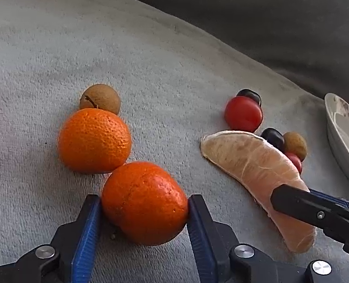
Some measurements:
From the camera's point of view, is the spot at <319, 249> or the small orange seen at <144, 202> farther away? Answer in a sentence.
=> Of the pair the small orange seen at <144, 202> and the spot at <319, 249>, the one farther out is the spot at <319, 249>.
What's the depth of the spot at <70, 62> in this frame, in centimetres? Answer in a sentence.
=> In camera coordinates, the spot at <70, 62> has a depth of 17.3 centimetres.
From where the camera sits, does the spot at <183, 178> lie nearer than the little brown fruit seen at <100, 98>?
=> nope
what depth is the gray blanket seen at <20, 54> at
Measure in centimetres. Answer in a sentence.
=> The gray blanket seen at <20, 54> appears at a camera distance of 15.5 centimetres.
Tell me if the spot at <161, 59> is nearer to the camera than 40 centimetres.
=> yep
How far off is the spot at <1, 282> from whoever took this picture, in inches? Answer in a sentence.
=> Measured from the camera, the spot at <1, 282> is 2.4 inches away.
